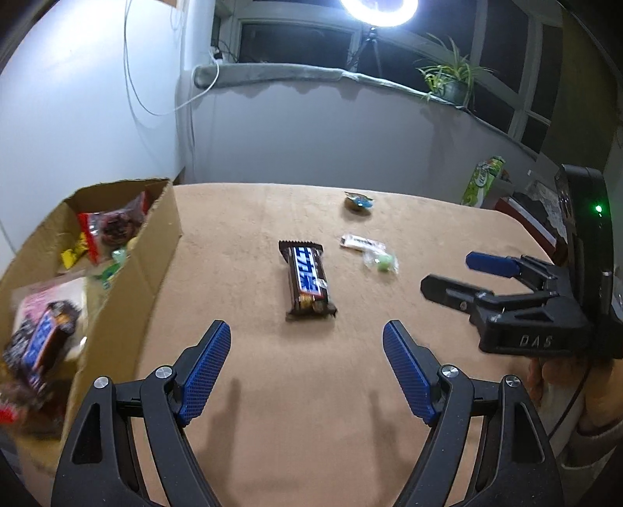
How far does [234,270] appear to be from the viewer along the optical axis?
211 millimetres

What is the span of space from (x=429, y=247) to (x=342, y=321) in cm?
16.6

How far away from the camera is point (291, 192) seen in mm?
322

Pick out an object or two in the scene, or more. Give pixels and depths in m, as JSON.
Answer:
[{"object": "cardboard box", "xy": [117, 281], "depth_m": 0.111}, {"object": "plant", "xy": [452, 82], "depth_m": 0.546}, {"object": "tan table", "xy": [312, 390], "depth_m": 0.142}, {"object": "green package", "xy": [483, 179], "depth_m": 0.760}]

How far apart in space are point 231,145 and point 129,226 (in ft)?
1.864

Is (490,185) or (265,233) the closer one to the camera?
(265,233)

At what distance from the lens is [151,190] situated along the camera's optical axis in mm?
202

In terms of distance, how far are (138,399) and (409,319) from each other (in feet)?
0.662

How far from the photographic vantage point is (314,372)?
15.2 cm

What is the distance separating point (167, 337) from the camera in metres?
0.153

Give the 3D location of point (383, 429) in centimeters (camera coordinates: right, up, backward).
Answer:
(5.1, -11.2, -12.3)

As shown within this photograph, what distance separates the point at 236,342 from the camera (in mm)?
161

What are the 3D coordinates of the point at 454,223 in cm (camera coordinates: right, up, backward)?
(23.9, 5.8, -33.2)

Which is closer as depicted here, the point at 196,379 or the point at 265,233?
the point at 196,379

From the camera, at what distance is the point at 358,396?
0.463 ft

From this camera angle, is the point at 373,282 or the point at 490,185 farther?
the point at 490,185

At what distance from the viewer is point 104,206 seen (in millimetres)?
203

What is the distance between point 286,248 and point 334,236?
0.070m
